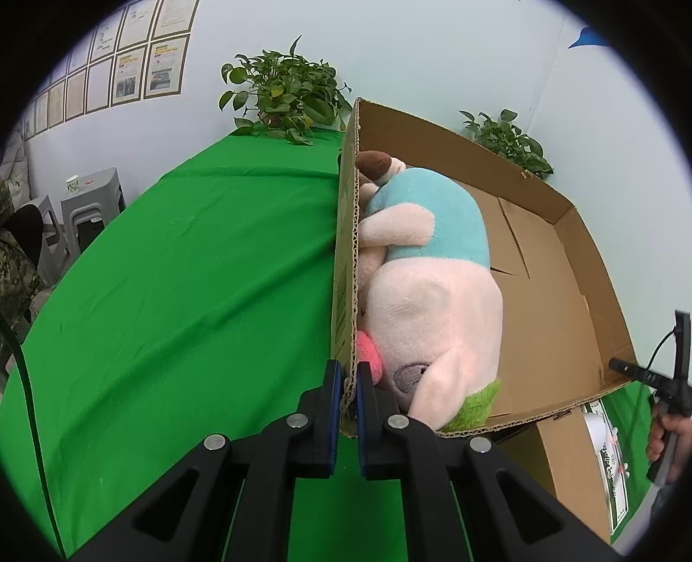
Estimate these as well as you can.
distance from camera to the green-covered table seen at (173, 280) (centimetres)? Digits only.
21.4
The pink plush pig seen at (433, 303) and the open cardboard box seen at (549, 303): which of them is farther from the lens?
open cardboard box
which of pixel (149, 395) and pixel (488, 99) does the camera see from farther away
pixel (488, 99)
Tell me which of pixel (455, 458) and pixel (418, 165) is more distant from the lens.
pixel (418, 165)
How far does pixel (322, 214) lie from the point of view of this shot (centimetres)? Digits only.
35.1
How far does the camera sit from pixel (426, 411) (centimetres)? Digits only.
10.0
